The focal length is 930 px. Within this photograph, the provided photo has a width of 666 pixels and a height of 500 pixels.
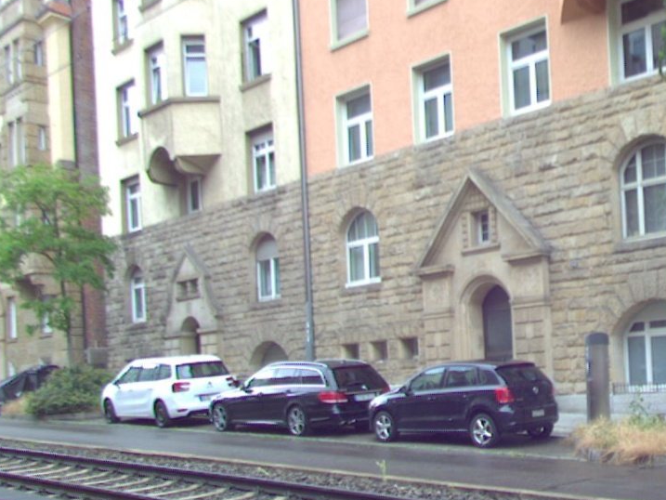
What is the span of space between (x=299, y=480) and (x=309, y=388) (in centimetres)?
706

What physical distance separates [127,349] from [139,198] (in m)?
5.28

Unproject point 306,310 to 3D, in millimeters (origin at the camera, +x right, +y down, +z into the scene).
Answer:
(-684, 1666, 26928)

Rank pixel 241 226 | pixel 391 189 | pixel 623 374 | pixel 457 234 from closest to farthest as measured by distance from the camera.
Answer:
1. pixel 623 374
2. pixel 457 234
3. pixel 391 189
4. pixel 241 226

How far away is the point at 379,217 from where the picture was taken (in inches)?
974

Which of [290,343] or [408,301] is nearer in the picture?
[408,301]

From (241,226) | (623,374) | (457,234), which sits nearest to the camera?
(623,374)

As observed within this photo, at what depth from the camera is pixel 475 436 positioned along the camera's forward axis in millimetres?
15355

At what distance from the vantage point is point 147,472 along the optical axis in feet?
45.6

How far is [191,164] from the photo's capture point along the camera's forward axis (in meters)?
31.7

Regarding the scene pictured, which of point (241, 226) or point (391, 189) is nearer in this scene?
point (391, 189)

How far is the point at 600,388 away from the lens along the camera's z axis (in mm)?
15828

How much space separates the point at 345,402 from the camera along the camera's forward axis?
1849cm

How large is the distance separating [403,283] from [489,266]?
123 inches

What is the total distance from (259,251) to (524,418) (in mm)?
15860

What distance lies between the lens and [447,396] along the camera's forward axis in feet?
52.0

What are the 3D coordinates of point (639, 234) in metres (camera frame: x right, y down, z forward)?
(6.25, -0.37, 18.45)

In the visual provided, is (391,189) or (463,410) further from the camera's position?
(391,189)

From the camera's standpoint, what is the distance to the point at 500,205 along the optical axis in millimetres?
20855

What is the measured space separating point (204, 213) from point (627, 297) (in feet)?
55.6

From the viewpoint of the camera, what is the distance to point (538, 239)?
20067 millimetres

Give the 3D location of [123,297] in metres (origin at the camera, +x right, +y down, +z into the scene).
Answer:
(-7.41, 1.80, 36.34)

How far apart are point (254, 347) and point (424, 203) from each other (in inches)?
333
